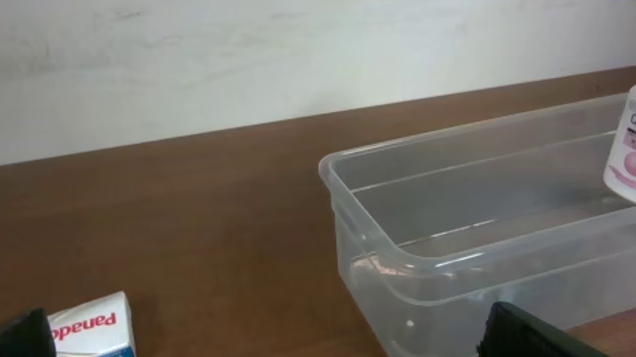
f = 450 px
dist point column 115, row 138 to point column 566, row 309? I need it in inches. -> Just about 21.1 inches.
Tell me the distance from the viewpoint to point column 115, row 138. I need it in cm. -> That's 58.0 centimetres.
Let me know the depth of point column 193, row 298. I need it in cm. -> Estimated at 33.9 centimetres.
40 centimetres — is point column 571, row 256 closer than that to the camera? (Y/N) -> Y
